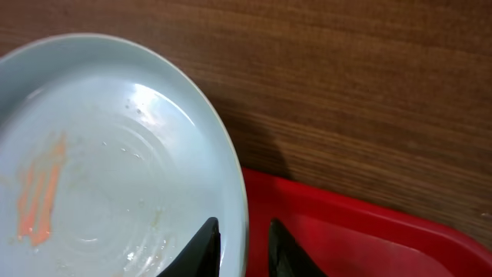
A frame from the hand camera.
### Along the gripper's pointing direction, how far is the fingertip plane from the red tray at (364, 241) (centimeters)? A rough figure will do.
About 2 centimetres.

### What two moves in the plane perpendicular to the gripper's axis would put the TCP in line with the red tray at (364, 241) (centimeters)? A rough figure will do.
Right: 6 centimetres, then down: 3 centimetres.

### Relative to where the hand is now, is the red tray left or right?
Right.

